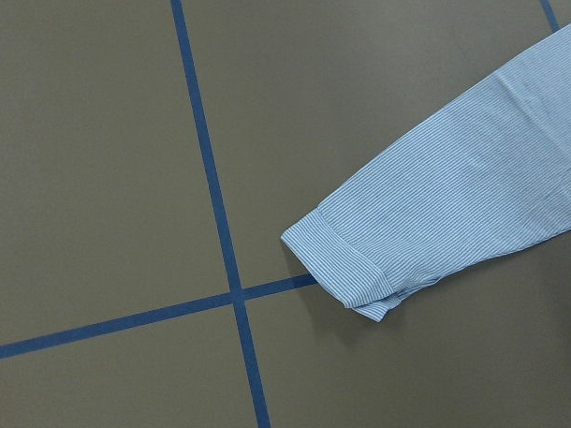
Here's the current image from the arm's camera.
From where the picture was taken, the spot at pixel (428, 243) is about 394mm away.
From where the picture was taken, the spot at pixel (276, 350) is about 368mm away.
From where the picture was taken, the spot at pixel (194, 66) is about 414mm away.
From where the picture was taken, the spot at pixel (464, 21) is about 462mm away.
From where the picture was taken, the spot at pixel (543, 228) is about 414mm away.
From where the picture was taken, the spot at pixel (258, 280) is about 378mm away.
